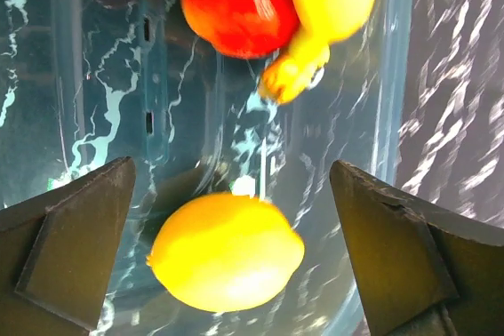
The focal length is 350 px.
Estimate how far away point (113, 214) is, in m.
0.125
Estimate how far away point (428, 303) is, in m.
0.075
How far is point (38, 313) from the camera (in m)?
0.081
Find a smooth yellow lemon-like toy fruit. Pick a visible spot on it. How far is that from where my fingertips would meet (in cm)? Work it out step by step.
Where the fingertips would meet: at (232, 170), depth ≈ 14.9 cm
Smooth yellow lemon-like toy fruit: at (228, 251), depth ≈ 17.8 cm
Ahead = object depth − fingertip depth = 17.8 − 14.9 = 2.9 cm
Right of the fingertips ≈ -0.2 cm
Down from the fingertips ≈ 4.5 cm
Total distance = √(ahead² + right² + down²) = √(2.9² + (-0.2)² + 4.5²) = 5.4 cm
